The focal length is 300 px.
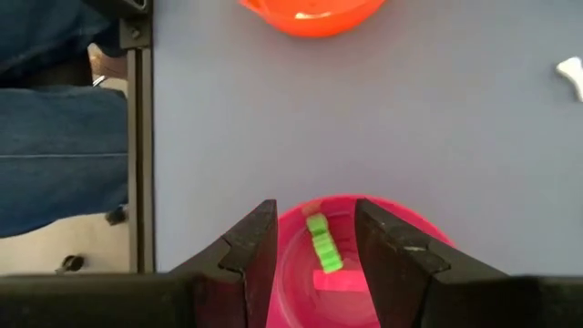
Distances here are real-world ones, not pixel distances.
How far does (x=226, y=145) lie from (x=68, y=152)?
336 mm

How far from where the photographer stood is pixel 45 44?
0.444 m

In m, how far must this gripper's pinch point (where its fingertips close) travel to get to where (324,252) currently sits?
0.070

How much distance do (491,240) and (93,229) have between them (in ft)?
4.246

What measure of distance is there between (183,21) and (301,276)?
0.639ft

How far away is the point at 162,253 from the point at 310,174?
4.79 inches

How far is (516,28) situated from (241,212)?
0.658 feet

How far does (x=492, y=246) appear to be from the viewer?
0.559 feet

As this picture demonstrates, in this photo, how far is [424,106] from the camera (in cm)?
17.9

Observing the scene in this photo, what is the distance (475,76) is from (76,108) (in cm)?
50.0

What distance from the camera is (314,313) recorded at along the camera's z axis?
0.615 feet

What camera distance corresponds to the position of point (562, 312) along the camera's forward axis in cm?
3.6

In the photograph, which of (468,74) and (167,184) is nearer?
(468,74)

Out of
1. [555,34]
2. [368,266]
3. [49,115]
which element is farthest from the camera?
[49,115]

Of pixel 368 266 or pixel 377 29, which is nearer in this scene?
pixel 368 266

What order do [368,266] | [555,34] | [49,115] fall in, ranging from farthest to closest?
[49,115] > [555,34] > [368,266]

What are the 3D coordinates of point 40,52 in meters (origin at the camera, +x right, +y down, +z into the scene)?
(-0.380, -0.168, 0.448)

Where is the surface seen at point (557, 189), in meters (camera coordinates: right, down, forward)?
(0.149, 0.015, 0.165)

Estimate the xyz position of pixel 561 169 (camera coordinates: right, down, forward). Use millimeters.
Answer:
(152, 4, 164)

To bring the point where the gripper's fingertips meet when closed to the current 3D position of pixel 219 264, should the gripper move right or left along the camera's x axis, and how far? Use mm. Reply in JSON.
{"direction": "left", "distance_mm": 25}

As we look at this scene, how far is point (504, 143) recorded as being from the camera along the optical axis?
0.558ft

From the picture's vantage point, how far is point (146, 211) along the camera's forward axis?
21.4 cm

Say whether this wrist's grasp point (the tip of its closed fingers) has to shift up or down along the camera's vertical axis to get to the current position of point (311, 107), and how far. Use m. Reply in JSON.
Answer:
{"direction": "up", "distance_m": 0.054}

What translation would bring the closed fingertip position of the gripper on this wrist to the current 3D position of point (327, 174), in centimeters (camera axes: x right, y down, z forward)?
(1.3, -1.1, 8.1)

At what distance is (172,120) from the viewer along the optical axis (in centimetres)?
21.3

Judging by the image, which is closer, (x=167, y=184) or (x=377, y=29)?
(x=377, y=29)

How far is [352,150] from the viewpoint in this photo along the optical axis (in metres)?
0.187
